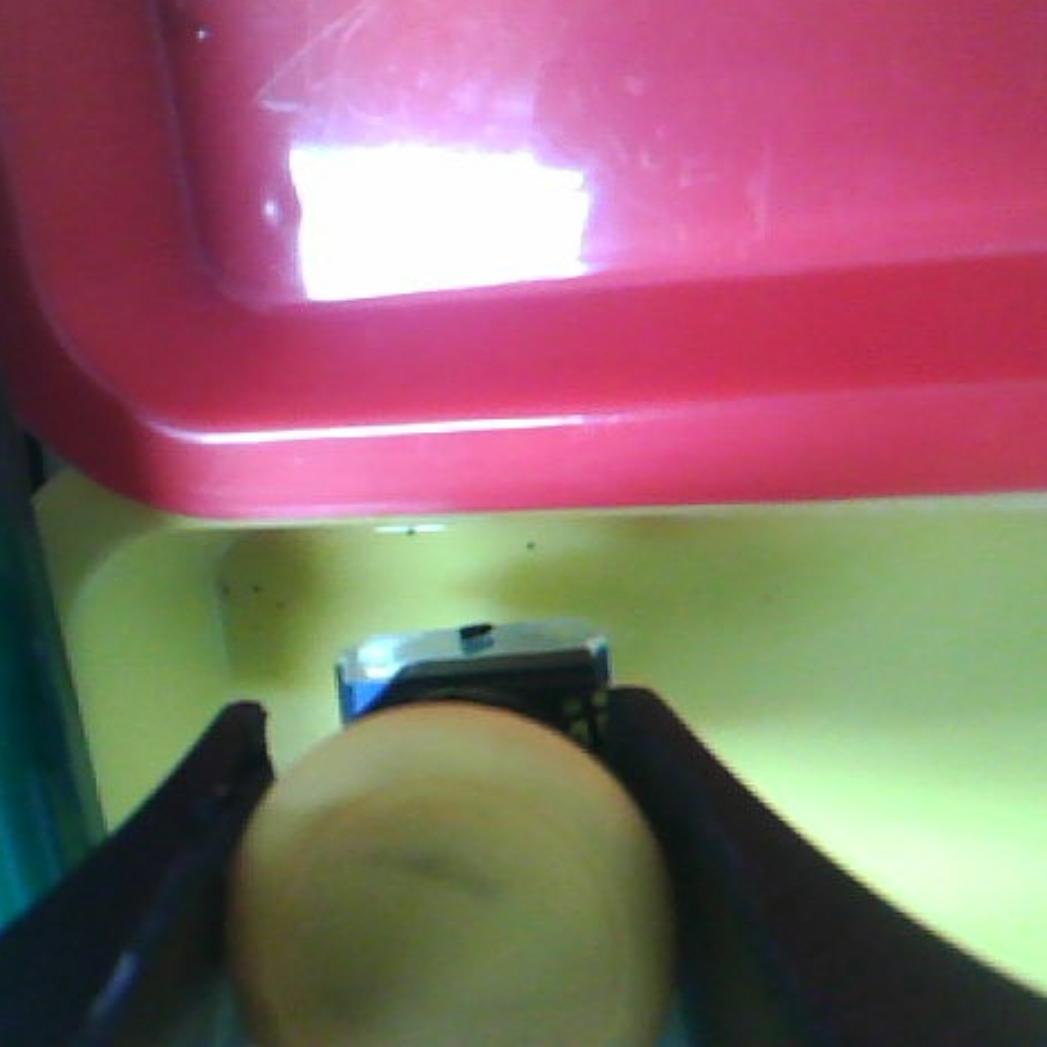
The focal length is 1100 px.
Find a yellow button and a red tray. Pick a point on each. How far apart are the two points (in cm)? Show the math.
Yellow button: at (449, 871), depth ≈ 8.4 cm
Red tray: at (662, 241), depth ≈ 15.8 cm
Offset in the image plane ≈ 7.1 cm
Depth offset = 15.8 − 8.4 = 7.4 cm
Total distance = √(offset in the image plane² + depth offset²) = √(7.1² + 7.4²) = 10.3 cm
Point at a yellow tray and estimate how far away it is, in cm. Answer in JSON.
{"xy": [886, 714], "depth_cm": 17.4}
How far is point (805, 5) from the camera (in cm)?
14.7
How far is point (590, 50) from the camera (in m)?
0.153
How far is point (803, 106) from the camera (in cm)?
15.0
